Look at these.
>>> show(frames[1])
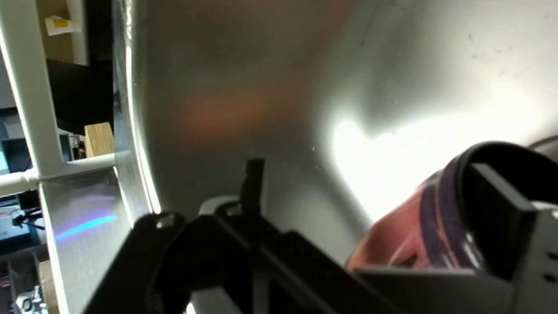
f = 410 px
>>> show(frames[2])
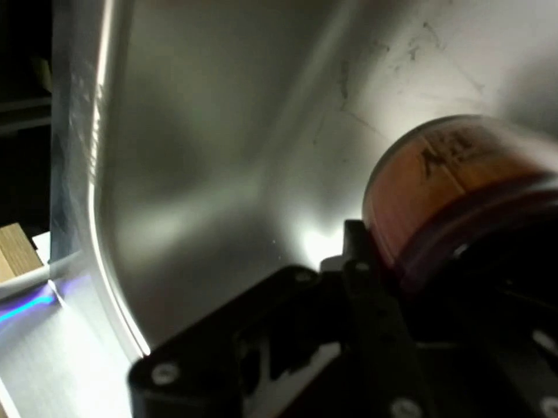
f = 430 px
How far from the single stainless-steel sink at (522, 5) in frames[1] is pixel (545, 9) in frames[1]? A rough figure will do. They're about 1 centimeter apart.
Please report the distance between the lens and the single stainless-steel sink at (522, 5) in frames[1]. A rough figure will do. Close to 19 centimeters.
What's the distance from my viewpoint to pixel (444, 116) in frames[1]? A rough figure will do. 23 centimeters, roughly.
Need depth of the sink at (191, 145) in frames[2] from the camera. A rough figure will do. It's about 25 centimeters away.
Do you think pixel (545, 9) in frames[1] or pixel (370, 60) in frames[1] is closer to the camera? Closer: pixel (545, 9) in frames[1]
